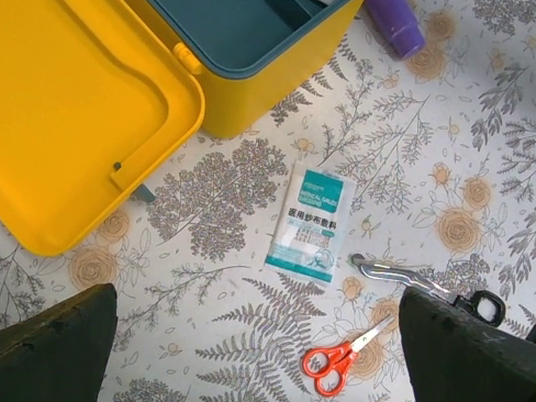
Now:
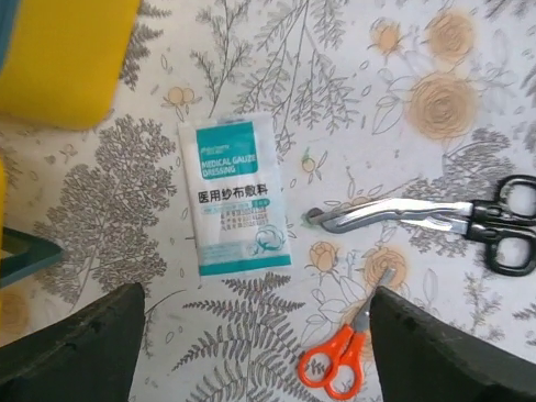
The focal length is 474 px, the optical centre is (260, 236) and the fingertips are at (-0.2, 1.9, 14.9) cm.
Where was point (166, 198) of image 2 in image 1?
[266, 201]
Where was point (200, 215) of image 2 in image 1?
[284, 223]
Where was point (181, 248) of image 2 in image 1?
[260, 238]
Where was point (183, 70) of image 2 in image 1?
[314, 132]
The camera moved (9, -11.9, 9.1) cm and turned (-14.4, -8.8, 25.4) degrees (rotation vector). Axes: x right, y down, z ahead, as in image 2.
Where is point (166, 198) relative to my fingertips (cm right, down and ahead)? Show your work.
Match in image 1: (266, 201)
Lens distortion: small
Corrected for the turn = (266, 201) rotated by (14.4, 8.8, -25.4) degrees = (296, 63)
Disparity in y = 63 - 198 = -135 px
Pixels from centre = 63 - 236 = -173 px
Depth = (focal length * move down - pixels from centre * move ahead) / disparity = (474 * (-11.9) - (-173) * 9.1) / (-135) = (-5640.6 - (-1574.3)) / (-135) = -4066.3 / (-135) = 30.1 cm
Right of the camera = (x - centre x) * depth / focal length = (166 - 260) * 30.1 / 474 = -6.0 cm
Down from the camera = (y - centre y) * depth / focal length = (198 - 236) * 30.1 / 474 = -2.4 cm
Offset = (right, down, depth) - fingertips = (-6.0, -2.4, 30.1) - (-0.2, 1.9, 14.9) = (-5.8, -4.3, 15.2) cm
Is that point where the fingertips would close? no
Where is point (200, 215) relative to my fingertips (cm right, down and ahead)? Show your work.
Match in image 1: (284, 223)
Lens distortion: small
Corrected for the turn = (284, 223) rotated by (14.4, 8.8, -25.4) degrees = (323, 76)
Disparity in y = 76 - 215 = -139 px
Pixels from centre = 76 - 236 = -160 px
Depth = (focal length * move down - pixels from centre * move ahead) / disparity = (474 * (-11.9) - (-160) * 9.1) / (-139) = (-5640.6 - (-1456)) / (-139) = -4184.6 / (-139) = 30.1 cm
Right of the camera = (x - centre x) * depth / focal length = (200 - 260) * 30.1 / 474 = -3.8 cm
Down from the camera = (y - centre y) * depth / focal length = (215 - 236) * 30.1 / 474 = -1.3 cm
Offset = (right, down, depth) - fingertips = (-3.8, -1.3, 30.1) - (-0.2, 1.9, 14.9) = (-3.6, -3.2, 15.2) cm
Is that point where the fingertips would close? no
